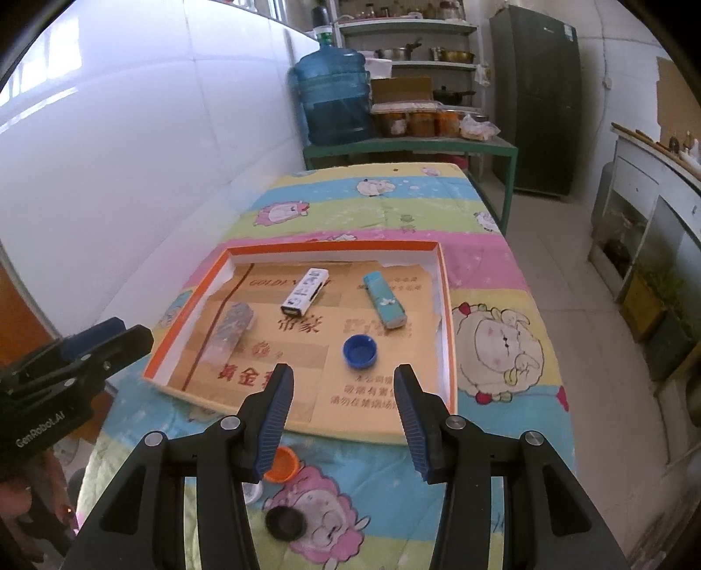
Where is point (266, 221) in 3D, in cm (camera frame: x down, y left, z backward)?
(-15.2, 15.4, -49.5)

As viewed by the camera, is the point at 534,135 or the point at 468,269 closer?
the point at 468,269

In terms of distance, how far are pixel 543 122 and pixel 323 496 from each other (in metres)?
2.18

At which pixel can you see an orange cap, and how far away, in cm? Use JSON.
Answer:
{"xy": [283, 465], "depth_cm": 17.9}

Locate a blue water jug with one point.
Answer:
[334, 99]

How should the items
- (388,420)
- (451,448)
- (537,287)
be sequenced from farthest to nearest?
(537,287) → (388,420) → (451,448)

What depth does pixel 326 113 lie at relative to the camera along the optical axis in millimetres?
836

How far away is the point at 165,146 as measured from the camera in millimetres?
316

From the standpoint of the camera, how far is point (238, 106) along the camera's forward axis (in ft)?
1.60

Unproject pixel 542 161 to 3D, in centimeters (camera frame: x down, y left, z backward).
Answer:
(-100.2, -142.6, -137.8)

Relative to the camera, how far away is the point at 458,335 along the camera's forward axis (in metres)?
0.25

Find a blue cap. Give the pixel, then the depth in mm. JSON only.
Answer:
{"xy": [359, 351], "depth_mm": 242}

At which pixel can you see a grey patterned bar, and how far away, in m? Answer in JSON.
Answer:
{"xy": [230, 332], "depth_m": 0.264}

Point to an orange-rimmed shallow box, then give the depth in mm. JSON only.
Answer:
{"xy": [445, 307], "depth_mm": 249}

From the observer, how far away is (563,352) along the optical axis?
73.0 centimetres

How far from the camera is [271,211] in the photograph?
0.53 metres

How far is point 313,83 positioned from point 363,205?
681 millimetres

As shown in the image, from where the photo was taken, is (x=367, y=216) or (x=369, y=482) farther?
(x=367, y=216)

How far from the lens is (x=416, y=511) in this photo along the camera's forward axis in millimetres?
144

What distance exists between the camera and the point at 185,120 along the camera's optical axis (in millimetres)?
343

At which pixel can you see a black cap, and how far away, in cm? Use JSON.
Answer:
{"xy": [285, 522], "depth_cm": 14.0}

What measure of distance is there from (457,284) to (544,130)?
1930mm

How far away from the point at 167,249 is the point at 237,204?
0.761 feet
